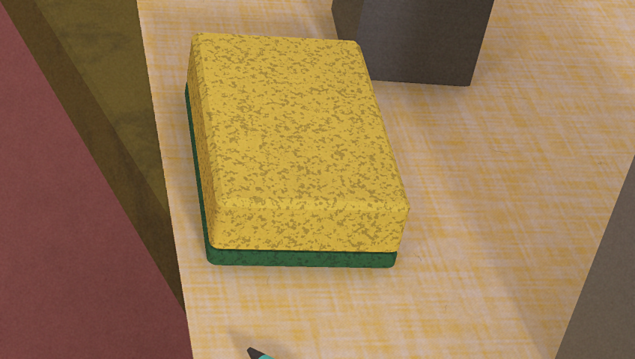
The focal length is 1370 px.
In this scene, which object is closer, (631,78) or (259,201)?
(259,201)

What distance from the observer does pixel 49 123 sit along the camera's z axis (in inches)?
74.94

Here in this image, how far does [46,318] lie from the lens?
5.300 ft

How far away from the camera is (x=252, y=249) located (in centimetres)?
42.8

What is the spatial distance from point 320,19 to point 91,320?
1.128 metres

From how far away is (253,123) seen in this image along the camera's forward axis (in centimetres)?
44.6

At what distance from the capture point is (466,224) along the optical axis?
1.532 feet

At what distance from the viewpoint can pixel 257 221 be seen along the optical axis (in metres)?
0.420

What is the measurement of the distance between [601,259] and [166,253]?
148 mm

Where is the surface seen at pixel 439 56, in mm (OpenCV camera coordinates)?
(46, -47, 521)

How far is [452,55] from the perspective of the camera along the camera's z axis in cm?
52.1

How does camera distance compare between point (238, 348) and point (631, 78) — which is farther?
point (631, 78)

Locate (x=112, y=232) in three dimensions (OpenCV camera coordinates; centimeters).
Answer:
(-26.1, 6.8, 175.0)

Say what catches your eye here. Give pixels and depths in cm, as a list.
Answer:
- sponge (291,154): 43.6 cm

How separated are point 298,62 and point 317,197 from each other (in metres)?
0.073

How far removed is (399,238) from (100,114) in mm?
124

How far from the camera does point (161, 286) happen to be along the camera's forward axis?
1690mm

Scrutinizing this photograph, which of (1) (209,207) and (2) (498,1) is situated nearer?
(1) (209,207)
